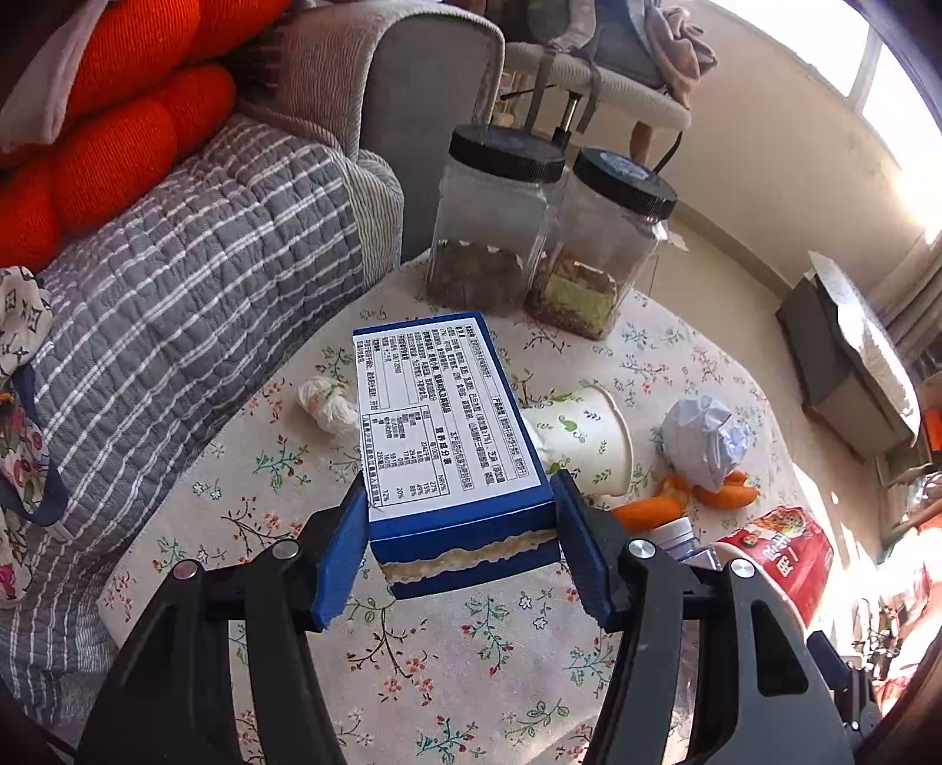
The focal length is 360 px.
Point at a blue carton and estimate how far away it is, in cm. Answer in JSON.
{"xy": [451, 436], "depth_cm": 11.7}
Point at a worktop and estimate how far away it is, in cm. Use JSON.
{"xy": [448, 677], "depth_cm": 16.9}
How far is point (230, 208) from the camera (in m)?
0.184
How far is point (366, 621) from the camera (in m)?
0.180
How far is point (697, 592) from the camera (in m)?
0.060
